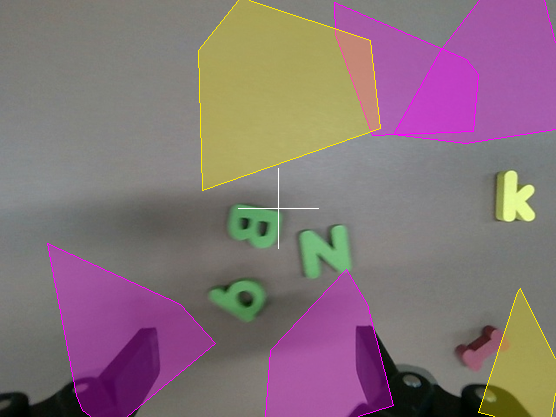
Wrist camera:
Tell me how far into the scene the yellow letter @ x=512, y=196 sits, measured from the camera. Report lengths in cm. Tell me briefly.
About 21.8 centimeters from the camera.
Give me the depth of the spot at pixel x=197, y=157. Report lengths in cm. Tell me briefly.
Close to 21.2 centimeters.
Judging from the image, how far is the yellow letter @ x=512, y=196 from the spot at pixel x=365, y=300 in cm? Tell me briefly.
Estimated: 11.9 centimeters.
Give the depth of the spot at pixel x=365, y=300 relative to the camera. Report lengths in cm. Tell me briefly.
It's about 22.7 centimeters away.
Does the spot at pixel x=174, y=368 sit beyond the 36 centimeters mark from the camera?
No.
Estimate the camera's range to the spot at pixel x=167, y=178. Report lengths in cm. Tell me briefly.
21.2 centimeters.
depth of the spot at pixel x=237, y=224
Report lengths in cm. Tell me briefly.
About 21.1 centimeters.
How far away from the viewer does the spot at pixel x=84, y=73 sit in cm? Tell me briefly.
20.4 centimeters or so.
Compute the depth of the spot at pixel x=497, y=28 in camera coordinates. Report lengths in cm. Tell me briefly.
Close to 21.6 centimeters.
